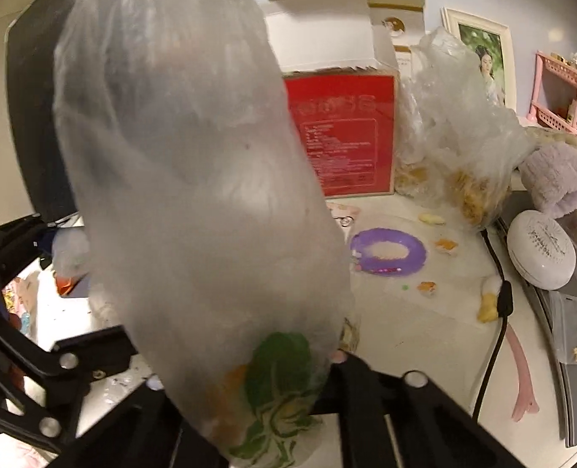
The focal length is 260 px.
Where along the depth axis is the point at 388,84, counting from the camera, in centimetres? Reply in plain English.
About 17.0 centimetres.
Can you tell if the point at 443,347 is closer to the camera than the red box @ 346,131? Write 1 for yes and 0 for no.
1
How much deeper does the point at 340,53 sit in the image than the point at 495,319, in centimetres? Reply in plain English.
Close to 6.1 centimetres.
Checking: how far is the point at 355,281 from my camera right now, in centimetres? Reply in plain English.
Maybe 18.6 centimetres.
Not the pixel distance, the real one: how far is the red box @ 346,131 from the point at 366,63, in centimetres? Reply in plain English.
Approximately 7.9 centimetres.
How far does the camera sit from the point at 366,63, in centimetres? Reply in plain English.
Roughly 19.8 centimetres.
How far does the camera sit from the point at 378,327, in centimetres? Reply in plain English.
Roughly 15.7 centimetres.
